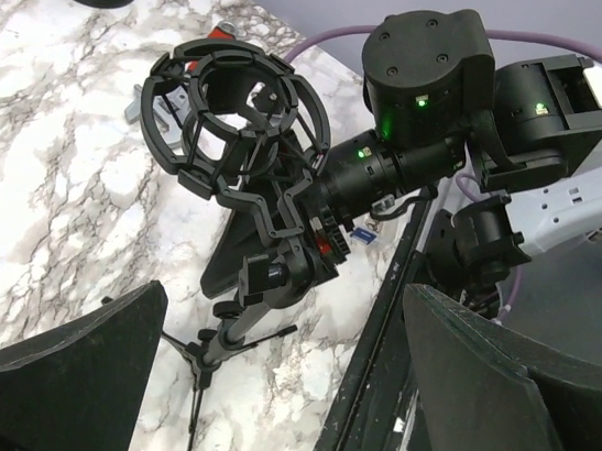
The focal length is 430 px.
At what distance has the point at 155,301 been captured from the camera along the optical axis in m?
0.138

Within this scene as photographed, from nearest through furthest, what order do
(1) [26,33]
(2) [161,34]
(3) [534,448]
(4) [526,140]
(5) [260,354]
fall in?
(3) [534,448] < (4) [526,140] < (5) [260,354] < (1) [26,33] < (2) [161,34]

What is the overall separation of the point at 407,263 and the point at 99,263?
38.1 centimetres

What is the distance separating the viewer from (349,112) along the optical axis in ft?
2.208

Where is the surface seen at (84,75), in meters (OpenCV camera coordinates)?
(-0.266, -0.184, 0.534)

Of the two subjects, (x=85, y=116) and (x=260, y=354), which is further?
(x=85, y=116)

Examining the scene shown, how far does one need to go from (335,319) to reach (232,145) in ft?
1.153

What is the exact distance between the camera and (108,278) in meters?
0.436

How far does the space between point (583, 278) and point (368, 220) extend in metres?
0.399

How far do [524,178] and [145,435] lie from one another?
38.1 centimetres

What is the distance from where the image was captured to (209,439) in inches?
15.87

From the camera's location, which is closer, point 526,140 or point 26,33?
point 526,140

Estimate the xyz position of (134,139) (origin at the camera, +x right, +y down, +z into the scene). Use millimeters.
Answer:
(-199, -103, 519)

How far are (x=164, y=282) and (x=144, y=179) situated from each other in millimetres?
126

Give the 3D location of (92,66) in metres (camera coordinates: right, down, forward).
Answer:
(-0.260, -0.198, 0.544)

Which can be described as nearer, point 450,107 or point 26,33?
point 450,107

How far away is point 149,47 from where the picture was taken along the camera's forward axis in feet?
1.931

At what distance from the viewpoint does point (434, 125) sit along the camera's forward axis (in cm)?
26.2

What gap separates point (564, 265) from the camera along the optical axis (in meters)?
0.691

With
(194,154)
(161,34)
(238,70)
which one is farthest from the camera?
(161,34)

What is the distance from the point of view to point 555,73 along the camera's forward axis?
0.291 m

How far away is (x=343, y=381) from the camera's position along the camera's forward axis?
478mm

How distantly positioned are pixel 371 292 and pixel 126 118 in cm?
37.0
